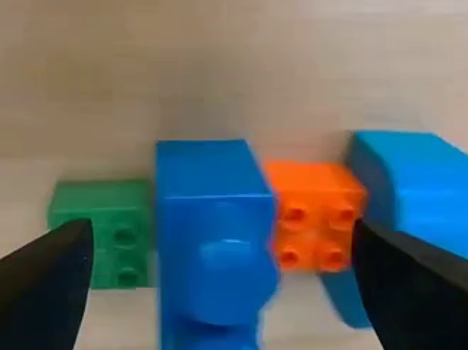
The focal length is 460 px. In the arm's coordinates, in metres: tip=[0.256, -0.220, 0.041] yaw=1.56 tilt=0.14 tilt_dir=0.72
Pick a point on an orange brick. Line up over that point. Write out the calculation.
Orange brick: pixel (309, 214)
Spot straight below the gripper: (226, 237)
Offset right in the picture ≈ 0.030 m
Offset up in the picture ≈ -0.011 m (measured in the arm's xy plane; from this camera angle, the point appears above the landing spot)
Picture right, in the arm's axes = (cos(yaw), sin(yaw)) = (cos(1.56), sin(1.56)) = (0.011, 1.000)
Picture up, in the arm's axes = (-sin(yaw), cos(yaw)) = (-1.000, 0.011)
Move = offset right × picture right + offset up × picture up = 0.030 × (0.011, 1.000) + (-0.011) × (-1.000, 0.011) = (0.011, 0.030) m
New position = tip + move = (0.256, -0.220) + (0.011, 0.030) = (0.267, -0.190) m
Length of the move = √(0.011² + 0.030²) = 0.032 m
Lined up to begin with (within 0.02 m)? 0.032 ≥ 0.02, so no
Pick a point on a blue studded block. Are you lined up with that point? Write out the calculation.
Blue studded block: pixel (212, 274)
Spot straight below the gripper: (226, 237)
Offset right in the picture ≈ -0.004 m
Offset up in the picture ≈ -0.007 m
Picture right, in the arm's axes = (cos(yaw), sin(yaw)) = (cos(1.56), sin(1.56)) = (0.011, 1.000)
Picture up, in the arm's axes = (-sin(yaw), cos(yaw)) = (-1.000, 0.011)
Move = offset right × picture right + offset up × picture up = -0.004 × (0.011, 1.000) + (-0.007) × (-1.000, 0.011) = (0.007, -0.004) m
New position = tip + move = (0.256, -0.220) + (0.007, -0.004) = (0.263, -0.224) m
Length of the move = √(0.007² + (-0.004)²) = 0.008 m
Lined up (within 0.02 m)? 0.008 < 0.02, so yes
